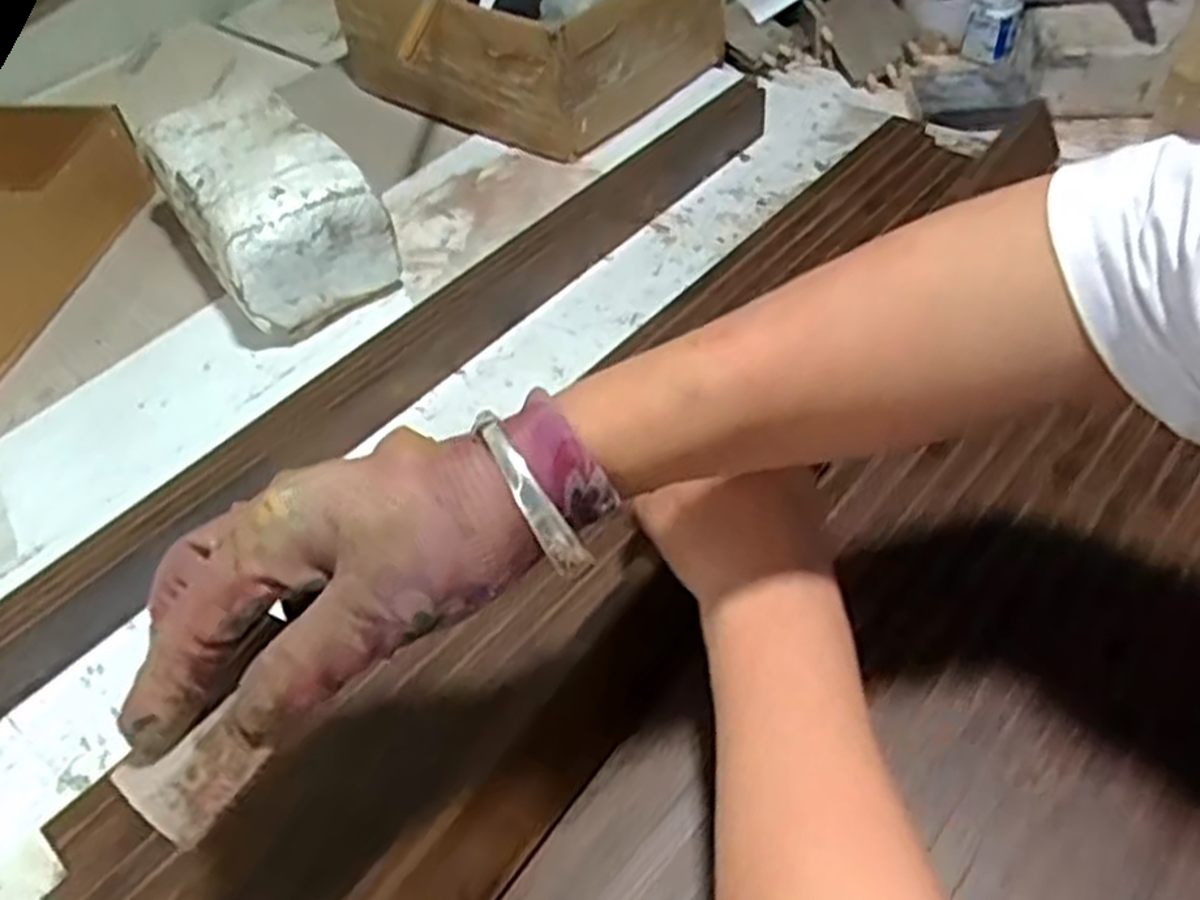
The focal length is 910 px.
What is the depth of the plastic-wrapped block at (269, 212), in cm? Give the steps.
Edges: (211, 97), (341, 314)
Actual size ≈ 20.3 cm
Apparent size = √((341 - 211)² + (314 - 97)²) = 253 px
Depth = focal length · actual size / apparent size = 910 · 20.3 / 253 = 73.0 cm
